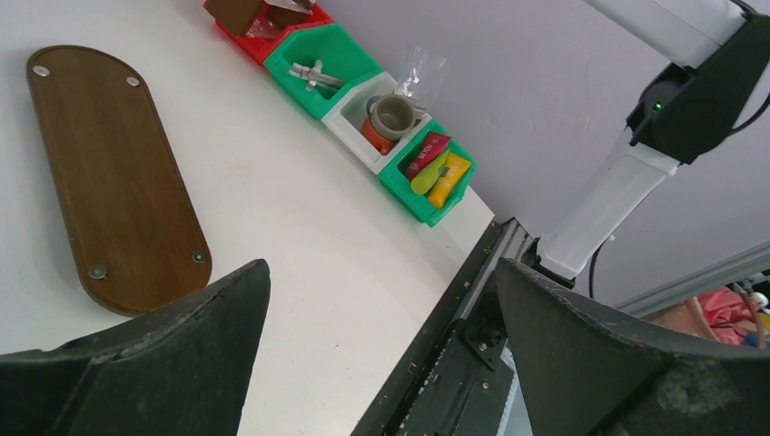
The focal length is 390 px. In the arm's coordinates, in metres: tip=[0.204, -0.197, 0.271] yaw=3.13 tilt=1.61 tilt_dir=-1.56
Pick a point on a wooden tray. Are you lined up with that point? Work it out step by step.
Wooden tray: pixel (140, 250)
Spot straight below the gripper: (191, 424)
Offset right in the picture ≈ -0.088 m
Offset up in the picture ≈ 0.119 m
Picture right, in the arm's axes = (cos(yaw), sin(yaw)) = (cos(3.13), sin(3.13)) = (-1.000, 0.012)
Picture up, in the arm's axes = (-sin(yaw), cos(yaw)) = (-0.012, -1.000)
Move = offset right × picture right + offset up × picture up = -0.088 × (-1.000, 0.012) + 0.119 × (-0.012, -1.000) = (0.087, -0.120) m
New position = tip + move = (0.204, -0.197) + (0.087, -0.120) = (0.291, -0.317) m
Distance to move = √(0.087² + (-0.120)²) = 0.148 m
Lined up (within 0.02 m)? 0.148 ≥ 0.02, so no
